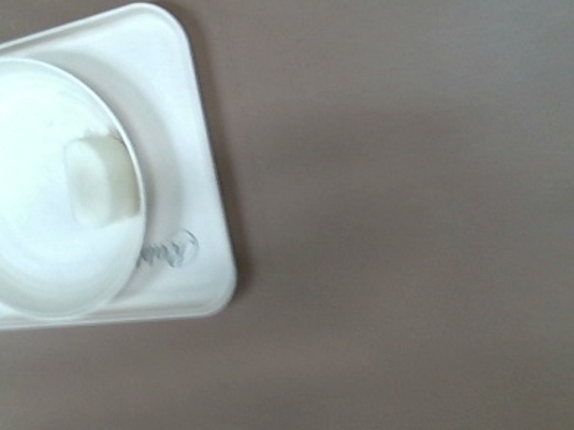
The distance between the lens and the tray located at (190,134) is 39.3 centimetres.
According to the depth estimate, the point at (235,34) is 37.3 centimetres from the camera.
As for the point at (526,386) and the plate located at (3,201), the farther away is the plate located at (3,201).
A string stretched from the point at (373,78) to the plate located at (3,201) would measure 30.5 centimetres.
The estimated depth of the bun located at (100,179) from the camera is 40.8 centimetres.
